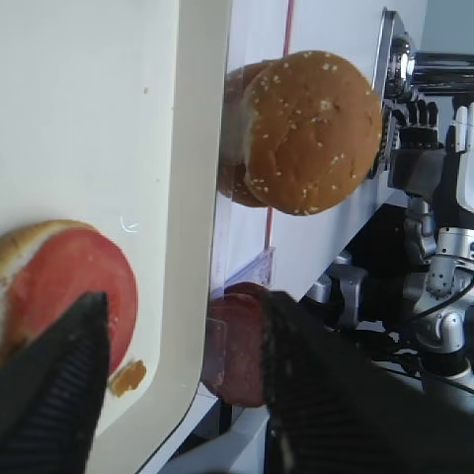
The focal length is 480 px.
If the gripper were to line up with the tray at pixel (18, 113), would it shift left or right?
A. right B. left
B
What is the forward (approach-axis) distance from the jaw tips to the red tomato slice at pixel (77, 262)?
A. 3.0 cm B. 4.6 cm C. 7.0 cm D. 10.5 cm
B
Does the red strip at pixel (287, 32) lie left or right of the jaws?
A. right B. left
A
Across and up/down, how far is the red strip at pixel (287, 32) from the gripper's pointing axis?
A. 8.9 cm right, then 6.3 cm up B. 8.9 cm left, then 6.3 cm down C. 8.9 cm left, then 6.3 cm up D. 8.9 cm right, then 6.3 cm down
A
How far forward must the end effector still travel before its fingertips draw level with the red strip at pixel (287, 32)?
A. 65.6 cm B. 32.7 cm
B
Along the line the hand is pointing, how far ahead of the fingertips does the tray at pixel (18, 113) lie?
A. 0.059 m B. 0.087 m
A
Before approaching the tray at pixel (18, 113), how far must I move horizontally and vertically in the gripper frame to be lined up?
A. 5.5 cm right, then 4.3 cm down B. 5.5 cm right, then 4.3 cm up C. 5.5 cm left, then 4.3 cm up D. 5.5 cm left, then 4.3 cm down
C
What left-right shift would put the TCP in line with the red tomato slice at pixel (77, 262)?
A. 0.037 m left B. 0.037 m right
A
